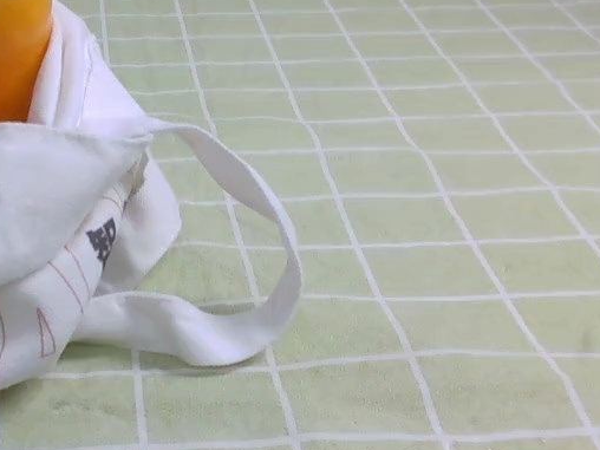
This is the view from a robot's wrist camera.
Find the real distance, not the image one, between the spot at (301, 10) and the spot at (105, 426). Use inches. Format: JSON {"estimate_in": 16}
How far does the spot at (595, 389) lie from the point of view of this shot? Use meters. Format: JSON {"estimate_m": 0.39}
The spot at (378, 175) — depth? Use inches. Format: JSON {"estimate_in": 20}
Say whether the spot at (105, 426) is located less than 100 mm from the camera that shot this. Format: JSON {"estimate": false}
